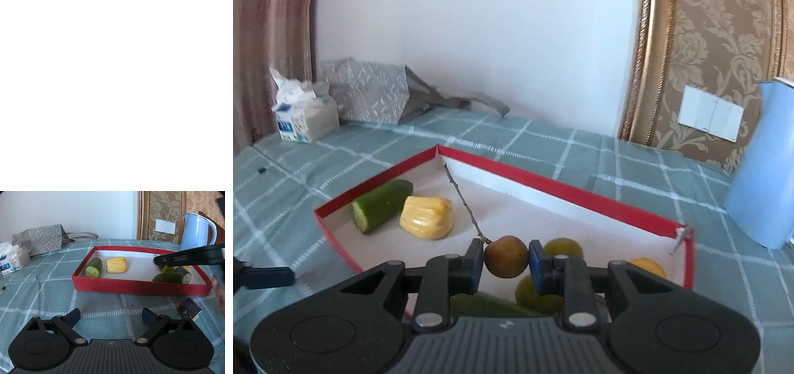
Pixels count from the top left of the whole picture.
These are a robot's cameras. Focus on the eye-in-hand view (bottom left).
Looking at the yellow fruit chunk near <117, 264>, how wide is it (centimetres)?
Around 4.8 centimetres, I'd say.
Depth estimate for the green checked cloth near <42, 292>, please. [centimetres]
About 19.3 centimetres.
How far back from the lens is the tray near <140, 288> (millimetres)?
About 178 millimetres.
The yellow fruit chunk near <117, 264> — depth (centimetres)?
Roughly 23.7 centimetres.
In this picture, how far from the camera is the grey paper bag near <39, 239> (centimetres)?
I'd say 35.7 centimetres.
